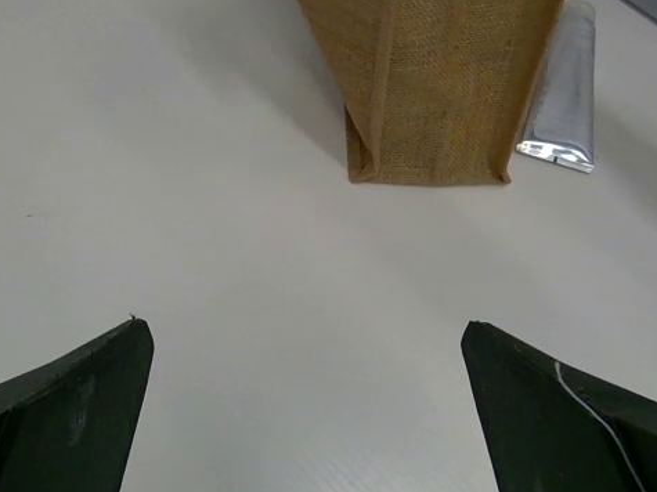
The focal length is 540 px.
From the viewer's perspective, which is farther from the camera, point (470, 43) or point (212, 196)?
point (212, 196)

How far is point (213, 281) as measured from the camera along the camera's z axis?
0.411 m

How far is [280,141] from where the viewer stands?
1.609 ft

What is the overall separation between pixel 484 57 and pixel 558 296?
0.654ft

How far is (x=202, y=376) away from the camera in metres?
0.372

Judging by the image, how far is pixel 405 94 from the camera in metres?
0.420

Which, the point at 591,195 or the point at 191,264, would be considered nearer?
the point at 191,264

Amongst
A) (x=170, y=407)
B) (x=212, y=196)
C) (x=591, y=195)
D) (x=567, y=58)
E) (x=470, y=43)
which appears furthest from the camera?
(x=567, y=58)

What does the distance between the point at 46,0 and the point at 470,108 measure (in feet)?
1.446

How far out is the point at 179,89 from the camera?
508 millimetres

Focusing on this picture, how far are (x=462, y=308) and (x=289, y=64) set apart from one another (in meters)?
0.297

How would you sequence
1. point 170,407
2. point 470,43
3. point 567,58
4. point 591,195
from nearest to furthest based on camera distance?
point 170,407 → point 470,43 → point 591,195 → point 567,58

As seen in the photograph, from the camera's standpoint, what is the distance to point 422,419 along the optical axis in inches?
14.83

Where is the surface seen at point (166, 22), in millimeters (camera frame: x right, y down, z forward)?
(-166, -228, 553)

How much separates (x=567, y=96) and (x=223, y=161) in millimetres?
346

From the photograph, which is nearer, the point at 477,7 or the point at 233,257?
the point at 477,7

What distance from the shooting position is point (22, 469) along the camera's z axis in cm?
8.1

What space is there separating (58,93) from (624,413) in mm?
526

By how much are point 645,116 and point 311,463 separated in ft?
1.620

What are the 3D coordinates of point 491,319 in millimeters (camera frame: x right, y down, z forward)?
(128, 58, 425)

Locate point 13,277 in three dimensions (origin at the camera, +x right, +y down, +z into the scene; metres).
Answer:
(-0.234, 0.023, 0.391)

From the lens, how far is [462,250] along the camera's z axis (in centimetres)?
45.5

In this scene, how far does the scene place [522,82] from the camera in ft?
1.387
